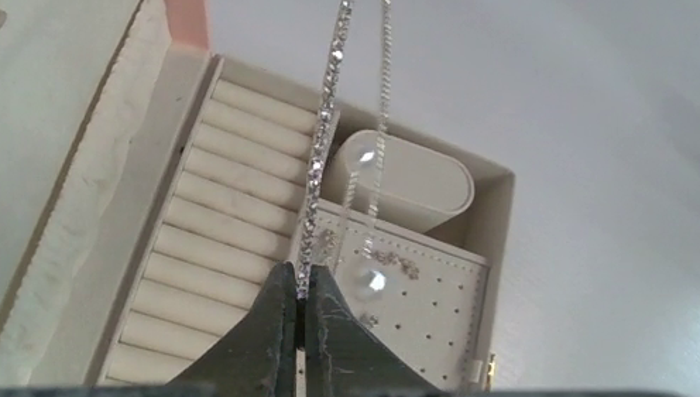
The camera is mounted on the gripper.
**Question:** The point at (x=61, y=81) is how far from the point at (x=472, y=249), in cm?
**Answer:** My estimate is 21.3 cm.

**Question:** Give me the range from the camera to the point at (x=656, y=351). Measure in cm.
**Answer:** Looks like 43.5 cm.

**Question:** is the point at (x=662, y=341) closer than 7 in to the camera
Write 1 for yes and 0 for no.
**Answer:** 0

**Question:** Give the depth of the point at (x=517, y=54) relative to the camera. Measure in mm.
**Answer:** Somewhere near 470 mm.

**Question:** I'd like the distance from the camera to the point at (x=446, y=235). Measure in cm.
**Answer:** 32.3 cm or so.

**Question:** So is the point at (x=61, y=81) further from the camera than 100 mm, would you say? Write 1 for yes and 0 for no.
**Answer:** 1

